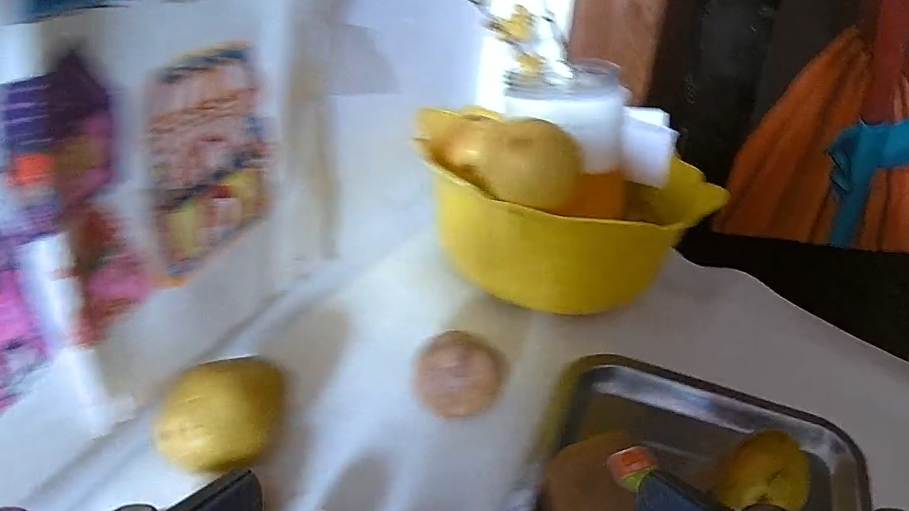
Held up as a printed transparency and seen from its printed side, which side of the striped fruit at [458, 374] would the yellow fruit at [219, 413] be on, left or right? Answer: left
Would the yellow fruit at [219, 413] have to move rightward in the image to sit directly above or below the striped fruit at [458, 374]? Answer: yes
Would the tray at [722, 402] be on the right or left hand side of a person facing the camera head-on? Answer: left
